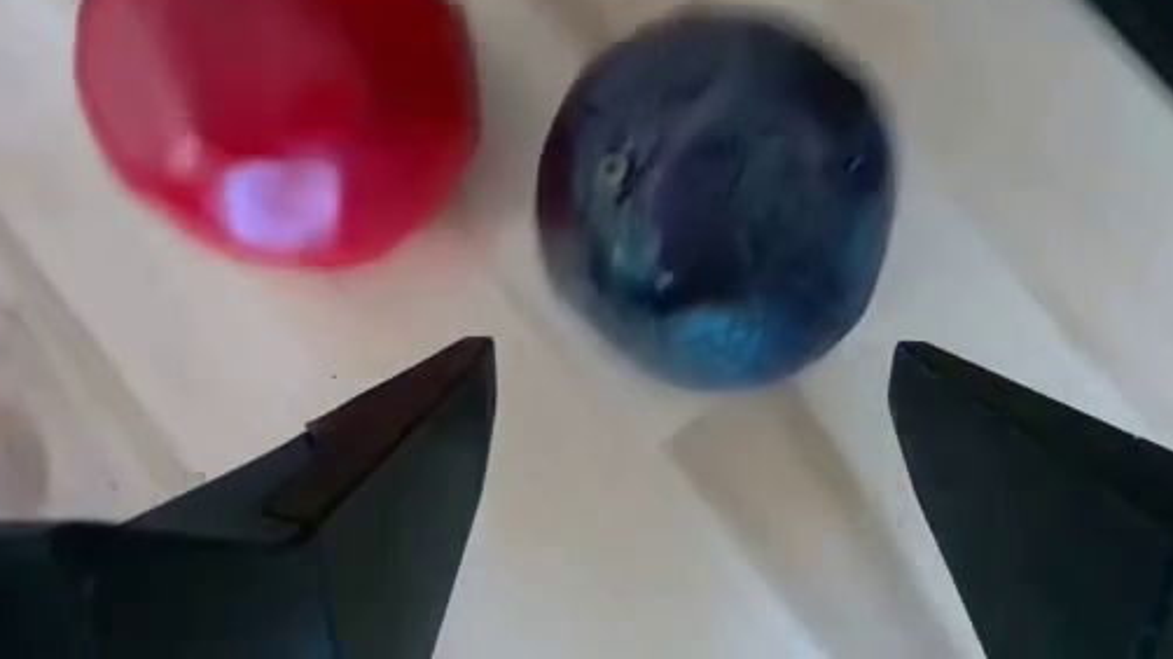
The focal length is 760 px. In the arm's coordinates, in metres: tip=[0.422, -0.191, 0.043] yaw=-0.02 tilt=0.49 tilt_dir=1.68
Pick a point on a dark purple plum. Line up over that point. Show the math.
Dark purple plum: at (711, 190)
Where the gripper would land: (710, 375)
Error right in the picture ≈ 0.000 m
Error up in the picture ≈ 0.026 m
Picture right, in the arm's axes = (cos(yaw), sin(yaw)) = (cos(-0.02), sin(-0.02)) = (1.000, -0.020)
Picture up, in the arm's axes = (-sin(yaw), cos(yaw)) = (0.020, 1.000)
Move = error right × picture right + error up × picture up = 0.000 × (1.000, -0.020) + 0.026 × (0.020, 1.000) = (0.001, 0.026) m
New position = tip + move = (0.422, -0.191) + (0.001, 0.026) = (0.423, -0.165) m
Distance to move = √(0.001² + 0.026²) = 0.026 m
Lined up to begin with (within 0.02 m)? 0.026 ≥ 0.02, so no
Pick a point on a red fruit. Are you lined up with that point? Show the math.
Red fruit: at (272, 75)
Where the gripper would land: (710, 375)
Error right in the picture ≈ -0.065 m
Error up in the picture ≈ 0.044 m
Picture right, in the arm's axes = (cos(yaw), sin(yaw)) = (cos(-0.02), sin(-0.02)) = (1.000, -0.020)
Picture up, in the arm's axes = (-sin(yaw), cos(yaw)) = (0.020, 1.000)
Move = error right × picture right + error up × picture up = -0.065 × (1.000, -0.020) + 0.044 × (0.020, 1.000) = (-0.064, 0.045) m
New position = tip + move = (0.422, -0.191) + (-0.064, 0.045) = (0.358, -0.146) m
Distance to move = √((-0.064)² + 0.045²) = 0.078 m
Lined up (within 0.02 m)? 0.078 ≥ 0.02, so no
